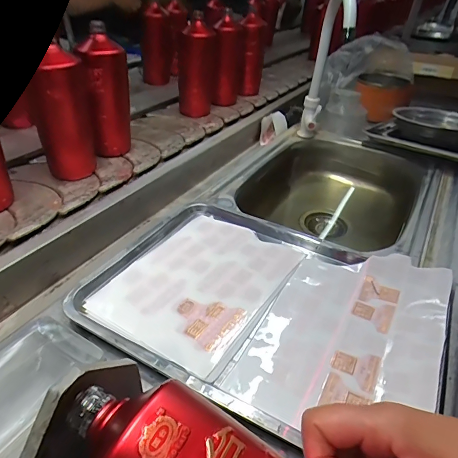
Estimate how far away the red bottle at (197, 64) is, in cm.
86.1
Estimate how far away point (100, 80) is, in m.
0.62
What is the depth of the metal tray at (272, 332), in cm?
44.5
